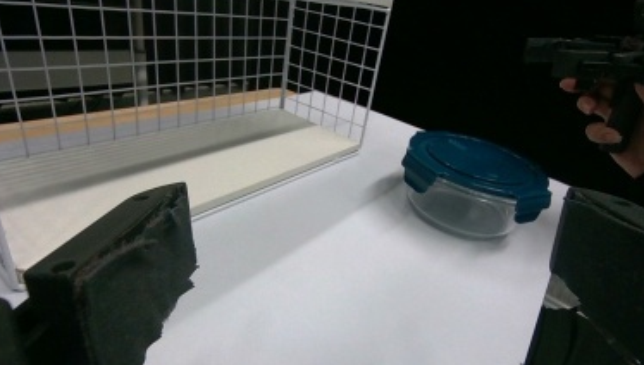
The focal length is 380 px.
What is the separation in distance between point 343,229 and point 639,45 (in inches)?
12.65

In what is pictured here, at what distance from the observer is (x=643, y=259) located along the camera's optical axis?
6.4cm

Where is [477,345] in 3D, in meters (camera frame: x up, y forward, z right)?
(-0.115, 0.256, 0.110)

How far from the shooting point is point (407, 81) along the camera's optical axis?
0.842 m

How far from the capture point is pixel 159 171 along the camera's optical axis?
369 mm

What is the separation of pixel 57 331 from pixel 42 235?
261mm

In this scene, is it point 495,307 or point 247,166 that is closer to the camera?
point 495,307

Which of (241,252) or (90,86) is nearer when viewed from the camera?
(241,252)

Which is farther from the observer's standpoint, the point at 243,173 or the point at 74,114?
the point at 74,114

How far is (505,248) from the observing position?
0.370m

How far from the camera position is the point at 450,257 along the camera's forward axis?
342mm

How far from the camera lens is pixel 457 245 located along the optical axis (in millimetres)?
361

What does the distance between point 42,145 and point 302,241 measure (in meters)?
0.295

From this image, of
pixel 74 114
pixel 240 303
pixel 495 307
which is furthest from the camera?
pixel 74 114

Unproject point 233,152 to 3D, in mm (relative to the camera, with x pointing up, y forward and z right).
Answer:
(34, 431, -100)

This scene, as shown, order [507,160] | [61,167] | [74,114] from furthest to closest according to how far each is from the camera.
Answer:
[74,114]
[507,160]
[61,167]

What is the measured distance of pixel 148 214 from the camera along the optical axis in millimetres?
76

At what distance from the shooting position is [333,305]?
0.268 m

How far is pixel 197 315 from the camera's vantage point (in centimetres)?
24.3

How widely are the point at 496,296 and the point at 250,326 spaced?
0.201 m

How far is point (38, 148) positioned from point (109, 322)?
0.417m

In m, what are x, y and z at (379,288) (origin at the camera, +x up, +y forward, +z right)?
(-0.084, 0.292, 0.046)

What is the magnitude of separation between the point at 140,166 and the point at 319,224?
0.605 feet
